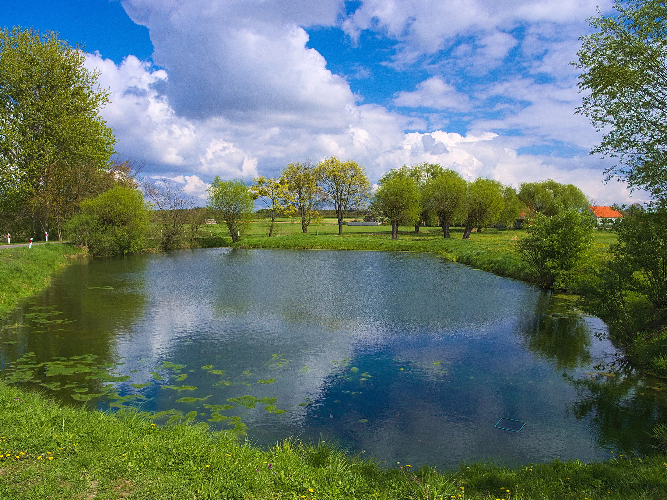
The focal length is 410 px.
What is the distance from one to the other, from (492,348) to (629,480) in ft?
21.3

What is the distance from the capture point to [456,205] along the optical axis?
172 ft

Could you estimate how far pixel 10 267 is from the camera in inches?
717

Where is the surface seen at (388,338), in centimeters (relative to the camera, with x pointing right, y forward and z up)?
(163, 1214, -262)

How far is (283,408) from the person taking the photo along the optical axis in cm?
754

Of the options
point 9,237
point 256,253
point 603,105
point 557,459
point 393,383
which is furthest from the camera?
point 256,253

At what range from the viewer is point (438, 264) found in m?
30.0

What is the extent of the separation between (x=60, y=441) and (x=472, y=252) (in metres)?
30.3

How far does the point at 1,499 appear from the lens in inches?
148

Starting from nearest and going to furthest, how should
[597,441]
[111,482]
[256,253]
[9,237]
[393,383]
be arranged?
1. [111,482]
2. [597,441]
3. [393,383]
4. [9,237]
5. [256,253]

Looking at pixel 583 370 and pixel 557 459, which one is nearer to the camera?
pixel 557 459

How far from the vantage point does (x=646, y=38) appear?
9958 millimetres

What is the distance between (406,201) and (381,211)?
4.94 meters

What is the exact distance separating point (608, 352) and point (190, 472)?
1136 cm

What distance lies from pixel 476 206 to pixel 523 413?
160ft

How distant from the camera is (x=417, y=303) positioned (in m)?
16.8

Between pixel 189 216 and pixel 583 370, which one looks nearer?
pixel 583 370

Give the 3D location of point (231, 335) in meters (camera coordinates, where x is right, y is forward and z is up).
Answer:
(-3.04, 12.22, -2.55)

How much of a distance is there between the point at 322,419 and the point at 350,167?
47.7 meters

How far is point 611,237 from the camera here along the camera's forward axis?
45.4 m

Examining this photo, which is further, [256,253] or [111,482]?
[256,253]

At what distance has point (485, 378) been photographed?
917 centimetres

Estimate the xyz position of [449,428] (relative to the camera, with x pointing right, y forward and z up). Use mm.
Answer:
(1961, 6951, -3017)
